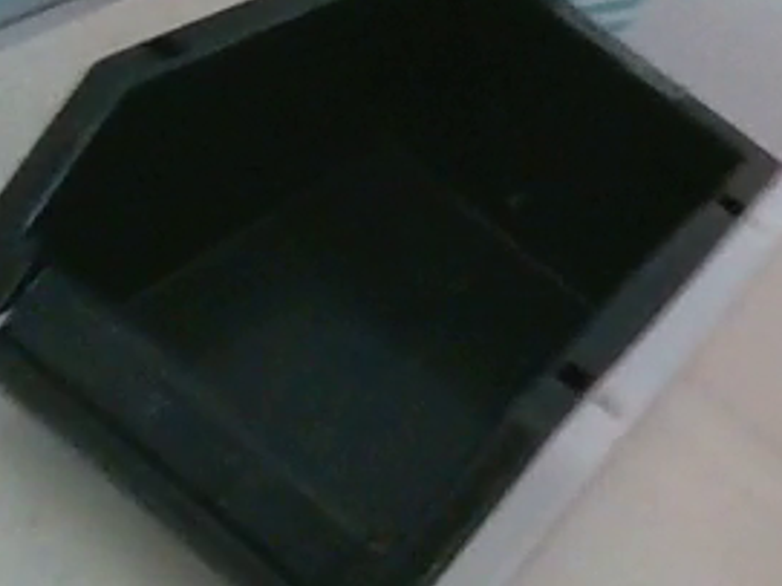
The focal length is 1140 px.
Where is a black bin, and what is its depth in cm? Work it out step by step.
Position in the image: (160, 477)
Edges: (120, 52), (560, 421)
Size in pixels = √((560 − 120)² + (421 − 52)²) = 574 px
Physical size ≈ 12.3 cm
Depth = focal length × physical size / size in pixels = 1140 × 12.3 / 574 = 24.4 cm
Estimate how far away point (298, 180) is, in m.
0.34
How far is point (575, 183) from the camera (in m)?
0.35
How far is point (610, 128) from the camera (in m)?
0.33
